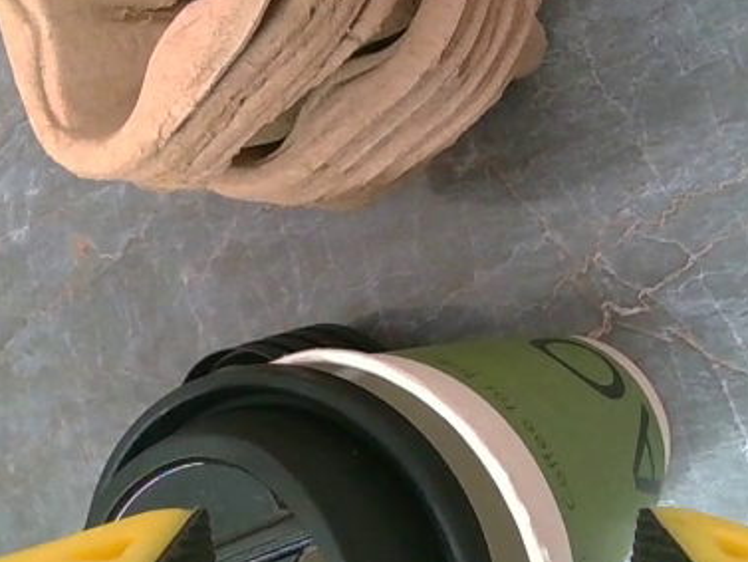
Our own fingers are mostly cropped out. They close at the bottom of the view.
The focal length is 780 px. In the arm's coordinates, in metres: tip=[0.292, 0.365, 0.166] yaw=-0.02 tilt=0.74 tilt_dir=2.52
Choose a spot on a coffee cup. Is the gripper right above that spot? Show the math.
Coffee cup: at (560, 425)
Going straight down, the gripper lands at: (743, 352)
Offset right in the image ≈ -0.019 m
Offset up in the image ≈ -0.006 m
Image right, in the arm's axes = (cos(yaw), sin(yaw)) = (cos(-0.02), sin(-0.02)) = (1.000, -0.020)
Image up, in the arm's axes = (-sin(yaw), cos(yaw)) = (0.020, 1.000)
Move = offset right × image right + offset up × image up = -0.019 × (1.000, -0.020) + (-0.006) × (0.020, 1.000) = (-0.019, -0.006) m
Goal = tip + move = (0.292, 0.365) + (-0.019, -0.006) = (0.273, 0.359) m
Length of the move = √((-0.019)² + (-0.006)²) = 0.01992 m
Lined up (within 0.02 m)? 0.01992 < 0.02, so yes
